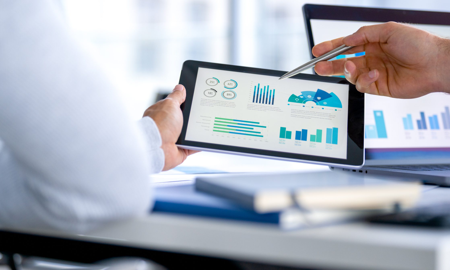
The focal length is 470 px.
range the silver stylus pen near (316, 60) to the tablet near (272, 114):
98 millimetres
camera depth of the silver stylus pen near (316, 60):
592 millimetres
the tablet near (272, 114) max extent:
212 millimetres
